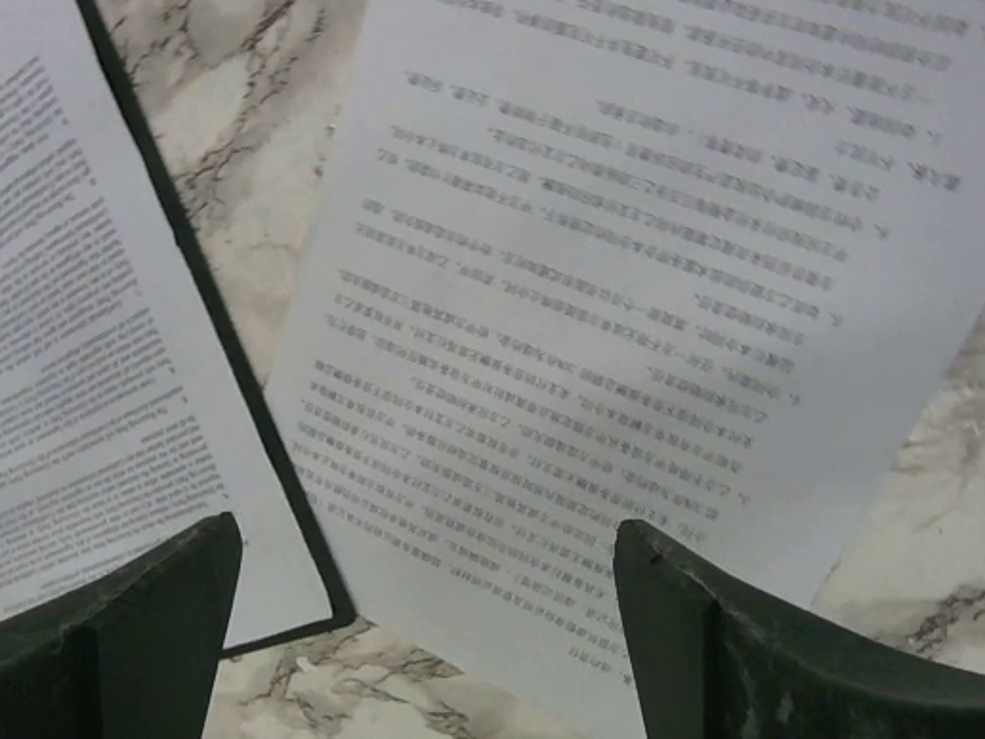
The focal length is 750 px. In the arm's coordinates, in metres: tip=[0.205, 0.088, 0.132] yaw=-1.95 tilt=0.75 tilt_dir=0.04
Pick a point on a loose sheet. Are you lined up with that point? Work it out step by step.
Loose sheet: at (638, 304)
Going straight down, the gripper lands at: (562, 434)
Gap right in the image ≈ 0.024 m
Gap up in the image ≈ 0.044 m
Image right, in the arm's axes = (cos(yaw), sin(yaw)) = (cos(-1.95), sin(-1.95)) = (-0.370, -0.929)
Image up, in the arm's axes = (-sin(yaw), cos(yaw)) = (0.929, -0.370)
Move = gap right · image right + gap up · image up = 0.024 · (-0.370, -0.929) + 0.044 · (0.929, -0.370) = (0.032, -0.039) m
New position = tip + move = (0.205, 0.088) + (0.032, -0.039) = (0.237, 0.049) m
Distance to move = √(0.032² + (-0.039)²) = 0.050 m
Lined up (within 0.02 m)? 0.050 ≥ 0.02, so no
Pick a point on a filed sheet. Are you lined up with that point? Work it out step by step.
Filed sheet: at (27, 344)
Going straight down, the gripper lands at: (562, 434)
Gap right in the image ≈ -0.242 m
Gap up in the image ≈ 0.030 m
Image right, in the arm's axes = (cos(yaw), sin(yaw)) = (cos(-1.95), sin(-1.95)) = (-0.370, -0.929)
Image up, in the arm's axes = (-sin(yaw), cos(yaw)) = (0.929, -0.370)
Move = gap right · image right + gap up · image up = -0.242 · (-0.370, -0.929) + 0.030 · (0.929, -0.370) = (0.117, 0.214) m
New position = tip + move = (0.205, 0.088) + (0.117, 0.214) = (0.322, 0.302) m
Distance to move = √(0.117² + 0.214²) = 0.244 m
Lined up (within 0.02 m)? 0.244 ≥ 0.02, so no
